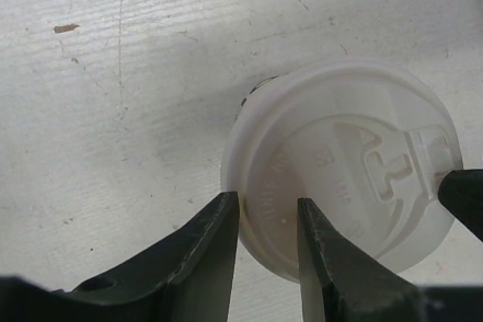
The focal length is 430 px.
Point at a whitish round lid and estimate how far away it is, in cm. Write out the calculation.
Location: (352, 136)
Edge pixels: (221, 178), (460, 159)
Size in pixels = sqrt((460 - 221)^2 + (178 - 159)^2) = 240 px
Physical size ≈ 8.5 cm
Depth = focal length * physical size / size in pixels = 430 * 8.5 / 240 = 15.2 cm
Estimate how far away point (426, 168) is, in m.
0.152
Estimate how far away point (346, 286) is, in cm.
7.3
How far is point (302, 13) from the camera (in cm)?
24.9
